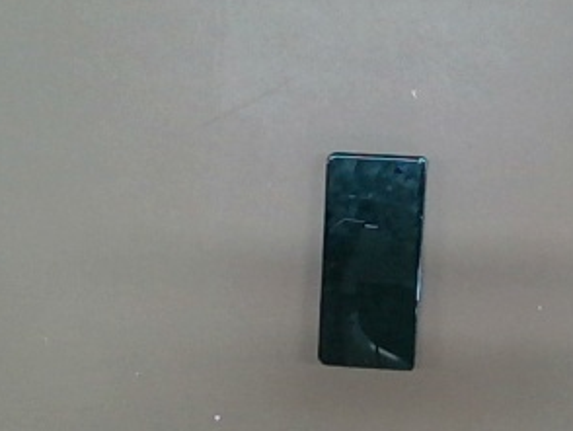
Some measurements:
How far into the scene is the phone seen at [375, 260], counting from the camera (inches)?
21.4 inches
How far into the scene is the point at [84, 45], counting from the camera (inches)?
22.2 inches
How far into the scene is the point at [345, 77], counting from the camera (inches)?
21.3 inches
